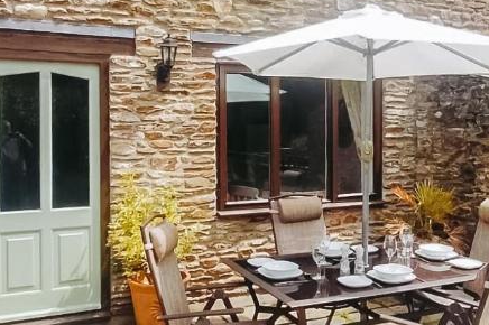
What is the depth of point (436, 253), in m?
4.33
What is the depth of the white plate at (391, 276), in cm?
364.6
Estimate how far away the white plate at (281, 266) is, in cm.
387.5
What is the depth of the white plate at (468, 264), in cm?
405.9
